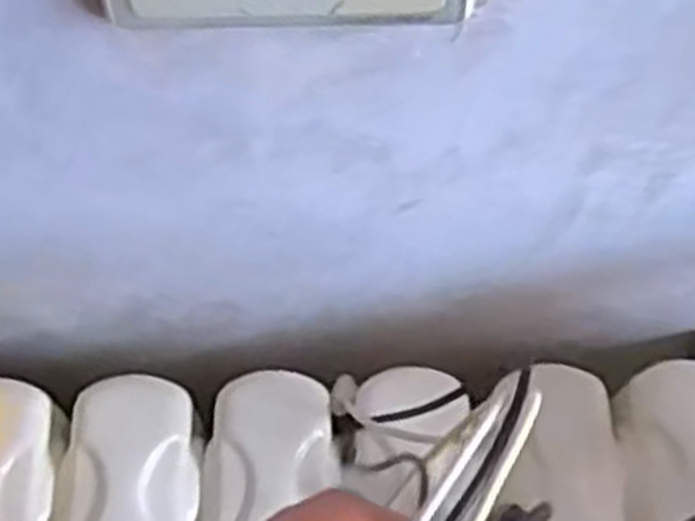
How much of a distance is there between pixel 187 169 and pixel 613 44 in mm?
135

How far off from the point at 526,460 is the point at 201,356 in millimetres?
159

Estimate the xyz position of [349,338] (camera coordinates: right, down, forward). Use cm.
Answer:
(0.1, 3.5, 47.6)

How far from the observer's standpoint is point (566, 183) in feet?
1.13

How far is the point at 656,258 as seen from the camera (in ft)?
1.36

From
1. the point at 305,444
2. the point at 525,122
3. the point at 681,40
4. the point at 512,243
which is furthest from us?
the point at 305,444

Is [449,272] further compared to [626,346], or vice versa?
[626,346]

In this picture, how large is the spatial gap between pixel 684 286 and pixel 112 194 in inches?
9.84

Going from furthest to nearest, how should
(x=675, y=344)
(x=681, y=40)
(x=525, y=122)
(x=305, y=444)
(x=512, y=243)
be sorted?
(x=675, y=344) → (x=305, y=444) → (x=512, y=243) → (x=525, y=122) → (x=681, y=40)

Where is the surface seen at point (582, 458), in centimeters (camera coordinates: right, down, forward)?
(9.7, 8.1, 44.0)

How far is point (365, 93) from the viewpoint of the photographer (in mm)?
288

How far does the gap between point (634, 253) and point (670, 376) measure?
0.07 metres

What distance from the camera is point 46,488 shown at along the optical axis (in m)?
0.43

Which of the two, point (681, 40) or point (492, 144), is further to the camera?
point (492, 144)

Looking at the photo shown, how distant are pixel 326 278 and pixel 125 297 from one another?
0.08 metres

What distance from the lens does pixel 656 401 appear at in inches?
17.61

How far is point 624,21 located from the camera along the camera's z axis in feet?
0.84

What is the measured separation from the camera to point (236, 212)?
0.35 m

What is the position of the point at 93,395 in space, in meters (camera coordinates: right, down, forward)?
(-0.104, 0.055, 0.436)

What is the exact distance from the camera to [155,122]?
297mm

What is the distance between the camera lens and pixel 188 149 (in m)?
0.31

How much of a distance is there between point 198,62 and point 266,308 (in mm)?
201

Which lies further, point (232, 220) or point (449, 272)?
point (449, 272)
